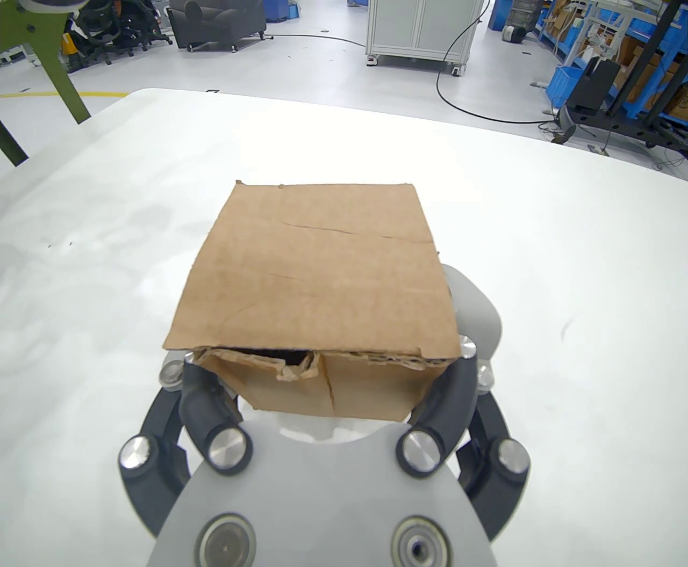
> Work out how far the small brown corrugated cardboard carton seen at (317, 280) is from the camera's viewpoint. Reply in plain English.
About 0.08 m from the camera.
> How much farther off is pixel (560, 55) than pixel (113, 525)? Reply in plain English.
Around 3.24 m deeper.
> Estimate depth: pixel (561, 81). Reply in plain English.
About 2.04 m.
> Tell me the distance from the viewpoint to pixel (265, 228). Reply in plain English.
The depth is 0.09 m.
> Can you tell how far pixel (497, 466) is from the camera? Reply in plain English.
That's 0.06 m.
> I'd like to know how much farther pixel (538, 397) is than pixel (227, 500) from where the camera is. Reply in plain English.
Pixel (538, 397) is 0.11 m farther back.
